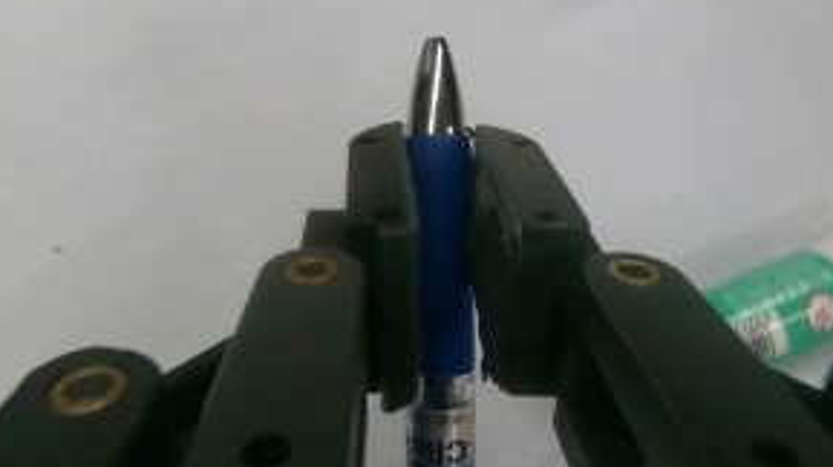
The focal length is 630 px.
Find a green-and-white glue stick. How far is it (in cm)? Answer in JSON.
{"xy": [828, 292], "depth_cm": 15.4}
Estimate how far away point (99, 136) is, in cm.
19.0
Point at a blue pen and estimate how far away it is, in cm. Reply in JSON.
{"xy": [439, 145], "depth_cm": 9.3}
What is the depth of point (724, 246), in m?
0.182
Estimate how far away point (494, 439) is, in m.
0.166
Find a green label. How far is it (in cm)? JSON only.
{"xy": [788, 304], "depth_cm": 15.3}
